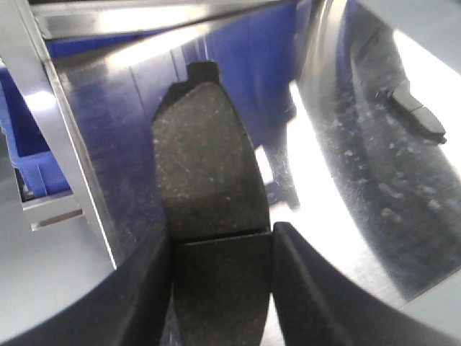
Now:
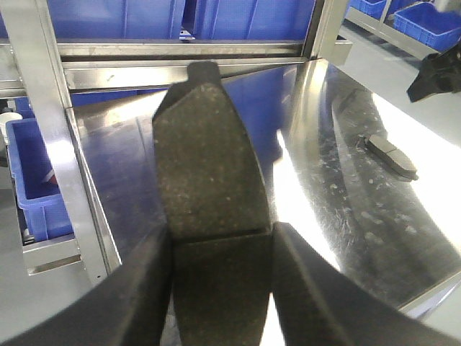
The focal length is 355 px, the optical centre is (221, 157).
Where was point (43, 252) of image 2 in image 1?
[44, 209]
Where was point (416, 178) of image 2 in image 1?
[444, 141]
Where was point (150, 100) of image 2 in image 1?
[141, 48]
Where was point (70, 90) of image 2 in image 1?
[45, 40]
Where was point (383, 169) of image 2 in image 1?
[406, 131]
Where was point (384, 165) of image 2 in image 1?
[407, 125]
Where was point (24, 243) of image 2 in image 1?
[23, 199]
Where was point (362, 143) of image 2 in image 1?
[384, 99]
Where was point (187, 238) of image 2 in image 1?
moved
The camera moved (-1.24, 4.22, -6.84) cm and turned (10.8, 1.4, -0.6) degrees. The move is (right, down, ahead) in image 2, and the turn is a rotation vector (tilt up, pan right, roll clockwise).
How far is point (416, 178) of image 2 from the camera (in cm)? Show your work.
Match in image 1: (444, 141)
Lens distortion: small
Without the rotation = (444, 141) rotated by (-10.8, -1.4, 0.6) degrees = (434, 210)
Shift in y = 210 - 178 = 32 px
Pixels from centre = 210 - 157 = 53 px
Depth = (focal length * move down - pixels from centre * move ahead) / shift = (355 * 4.22 - 53 * (-6.84)) / 32 = (1498.1 - (-362.52)) / 32 = 1860.62 / 32 = 58.1 cm
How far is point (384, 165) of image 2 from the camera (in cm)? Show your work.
Match in image 1: (407, 125)
Lens distortion: small
Without the rotation = (407, 125) rotated by (-10.8, -1.4, 0.6) degrees = (396, 194)
Shift in y = 194 - 165 = 29 px
Pixels from centre = 194 - 157 = 37 px
Depth = (focal length * move down - pixels from centre * move ahead) / shift = (355 * 4.22 - 37 * (-6.84)) / 29 = (1498.1 - (-253.08)) / 29 = 1751.18 / 29 = 60.4 cm
